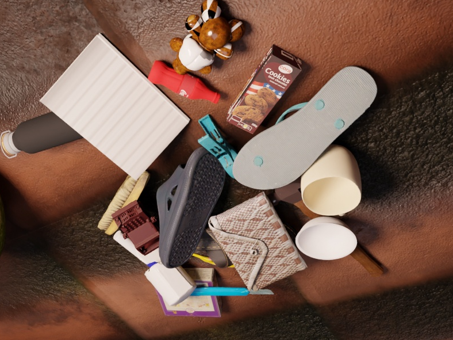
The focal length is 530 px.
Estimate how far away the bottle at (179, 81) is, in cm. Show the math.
Edge pixels: (150, 69), (220, 98)
True span across the line of sight: about 12.1 cm
Apparent span = sqrt((220 - 150)^2 + (98 - 69)^2) = 76 px
Distance = focal length * true span / apparent span = 530 * 12.1 / 76 = 84.4 cm
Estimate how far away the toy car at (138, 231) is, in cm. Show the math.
Edge pixels: (124, 206), (153, 250)
True span across the line of sight: about 10.5 cm
Apparent span = sqrt((153 - 124)^2 + (250 - 206)^2) = 53 px
Distance = focal length * true span / apparent span = 530 * 10.5 / 53 = 105.0 cm
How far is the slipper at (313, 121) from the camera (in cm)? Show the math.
Edge pixels: (239, 183), (374, 79)
True span across the line of sight: about 27.9 cm
Apparent span = sqrt((374 - 239)^2 + (183 - 79)^2) = 170 px
Distance = focal length * true span / apparent span = 530 * 27.9 / 170 = 87.0 cm
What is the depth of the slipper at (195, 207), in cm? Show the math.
Edge pixels: (211, 153), (161, 261)
True span across the line of sight: about 22.6 cm
Apparent span = sqrt((211 - 161)^2 + (261 - 153)^2) = 119 px
Distance = focal length * true span / apparent span = 530 * 22.6 / 119 = 100.7 cm
